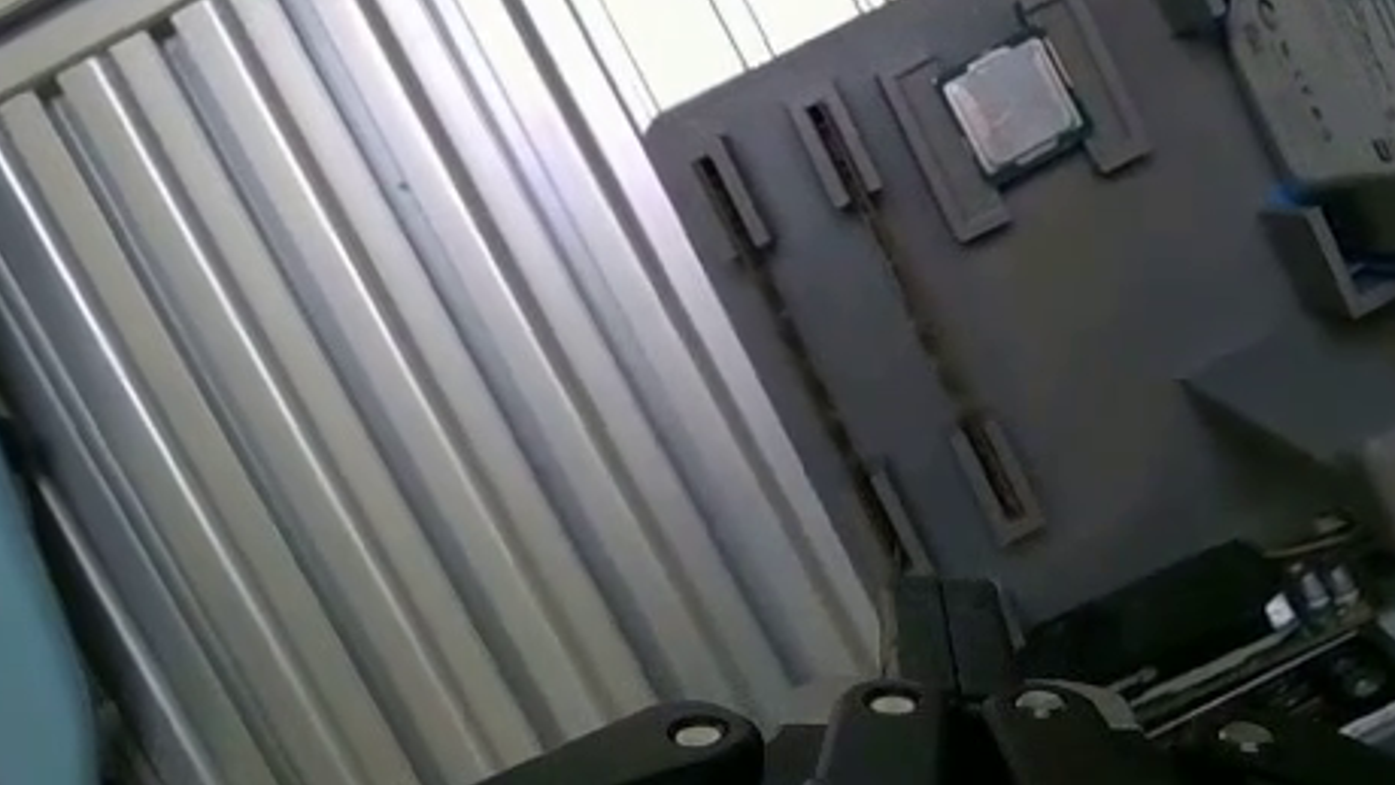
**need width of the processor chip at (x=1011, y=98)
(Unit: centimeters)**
I'd put it at 3 centimeters.

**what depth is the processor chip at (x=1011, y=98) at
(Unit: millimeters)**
It's about 353 millimeters away.

